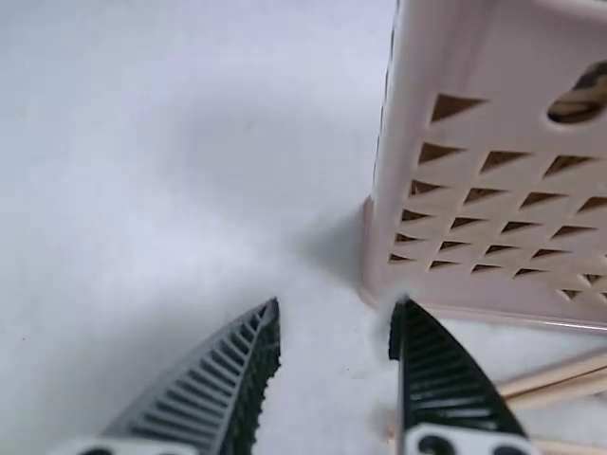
Prompt: At what distance from the camera does the spot at pixel x=328, y=301 appear in m? Leave out the unit.
Response: 0.207

Prompt: Camera distance of the spot at pixel x=60, y=359 in m? Leave out the unit.
Response: 0.200

Prompt: Please tell me the depth of the spot at pixel x=47, y=153 as seen from the camera. Report lengths in m. Leave out the unit.
Response: 0.268

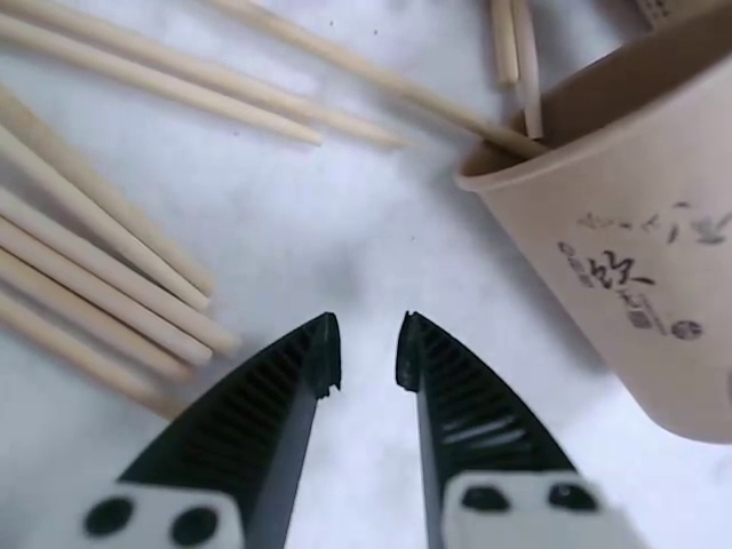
Prompt: At what distance from the camera does the spot at pixel x=360, y=50 appear in m? Leave out the unit.
Response: 0.160

Prompt: Camera distance of the spot at pixel x=342, y=527 in m? Leave out the unit.
Response: 0.147

Prompt: Please tell me the depth of the spot at pixel x=316, y=200 as seen from the camera. Report lengths in m. Leave out the unit.
Response: 0.155

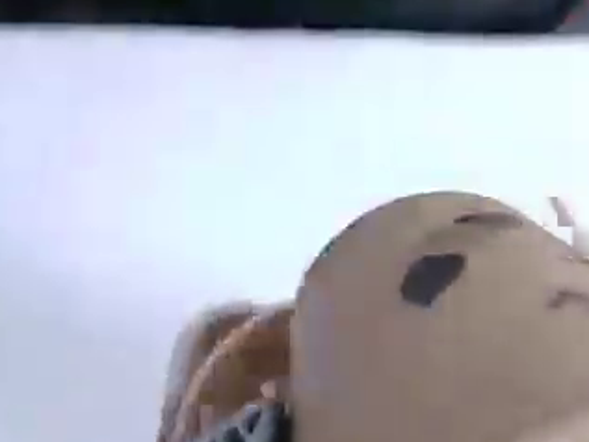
Prompt: At what distance from the camera does the spot at pixel x=439, y=145 appear in m? Leave out the unit.
Response: 0.432

Prompt: Camera distance of the spot at pixel x=119, y=262 in m? Leave out the unit.
Response: 0.391

Prompt: Please tell me the depth of the spot at pixel x=287, y=286 as seen from the camera. Report lengths in m. Leave out the unit.
Response: 0.389

